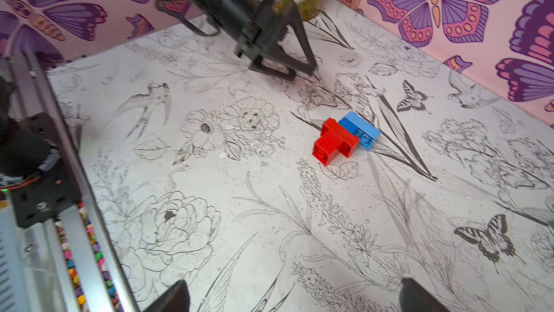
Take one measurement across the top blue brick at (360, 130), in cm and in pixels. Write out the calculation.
Physical size ≈ 6.4 cm
Opposite edges: (343, 118), (375, 141)
Size in the image = √((375 - 343)² + (141 - 118)²) = 39 px
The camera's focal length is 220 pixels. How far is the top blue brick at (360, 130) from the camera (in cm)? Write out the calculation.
Depth = focal length · physical size / size in the image = 220 · 6.4 / 39 = 36.1 cm
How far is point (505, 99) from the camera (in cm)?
48.0
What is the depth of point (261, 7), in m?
0.253
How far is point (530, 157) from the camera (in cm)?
38.3
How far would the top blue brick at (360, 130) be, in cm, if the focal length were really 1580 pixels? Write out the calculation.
Depth = focal length · physical size / size in the image = 1580 · 6.4 / 39 = 259.3 cm
